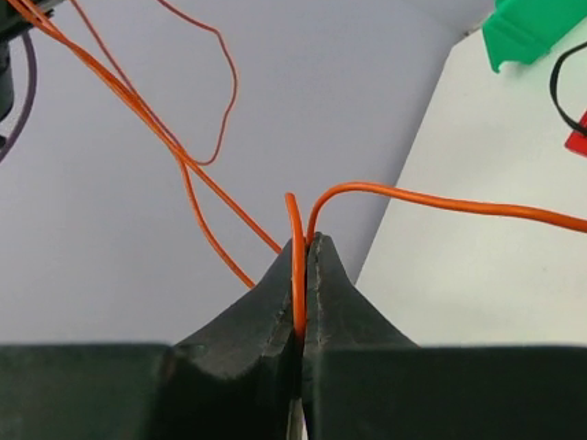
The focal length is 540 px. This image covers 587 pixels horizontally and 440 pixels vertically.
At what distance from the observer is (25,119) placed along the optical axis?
728 mm

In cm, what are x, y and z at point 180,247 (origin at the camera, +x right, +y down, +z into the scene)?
(-15.6, 3.7, 77.1)

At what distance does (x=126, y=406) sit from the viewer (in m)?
0.033

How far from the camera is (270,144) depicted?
806 millimetres

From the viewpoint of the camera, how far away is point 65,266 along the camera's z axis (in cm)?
73.7

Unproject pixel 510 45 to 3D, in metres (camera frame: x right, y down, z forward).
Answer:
(0.240, -0.192, 0.568)

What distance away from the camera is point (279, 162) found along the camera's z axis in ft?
2.653

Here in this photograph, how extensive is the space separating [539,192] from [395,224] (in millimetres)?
292

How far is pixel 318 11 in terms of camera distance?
831 mm

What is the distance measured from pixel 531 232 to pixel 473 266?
77mm

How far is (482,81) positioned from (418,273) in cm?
27.5

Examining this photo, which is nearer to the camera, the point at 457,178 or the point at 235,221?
the point at 457,178

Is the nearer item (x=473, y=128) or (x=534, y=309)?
(x=534, y=309)

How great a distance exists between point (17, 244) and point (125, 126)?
0.675ft

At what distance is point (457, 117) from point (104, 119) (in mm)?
483

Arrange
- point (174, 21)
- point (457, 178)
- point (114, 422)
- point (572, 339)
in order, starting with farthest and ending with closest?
point (174, 21)
point (457, 178)
point (572, 339)
point (114, 422)

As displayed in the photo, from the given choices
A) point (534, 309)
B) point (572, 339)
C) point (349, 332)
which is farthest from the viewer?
point (534, 309)

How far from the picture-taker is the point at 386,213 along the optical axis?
2.661 ft

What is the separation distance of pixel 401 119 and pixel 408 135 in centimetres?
2.7

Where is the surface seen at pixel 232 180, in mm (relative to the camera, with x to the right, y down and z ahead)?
(-87, -59, 791)

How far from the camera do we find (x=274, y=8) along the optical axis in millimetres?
816

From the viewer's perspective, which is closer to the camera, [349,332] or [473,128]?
[349,332]

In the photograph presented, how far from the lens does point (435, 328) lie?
539 mm
